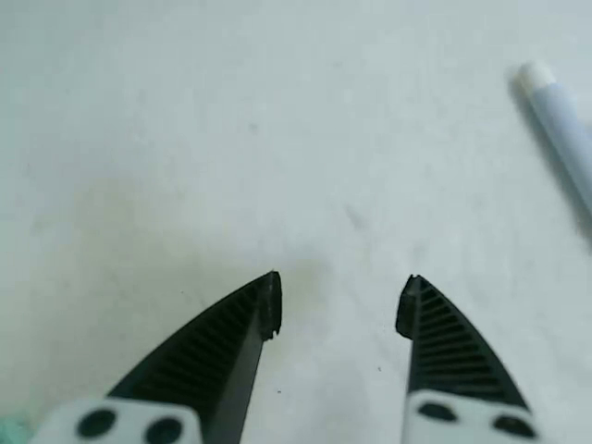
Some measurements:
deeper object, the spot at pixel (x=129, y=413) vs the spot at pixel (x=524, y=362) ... the spot at pixel (x=524, y=362)
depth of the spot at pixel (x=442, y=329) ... 104 mm
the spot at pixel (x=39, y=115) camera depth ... 233 mm
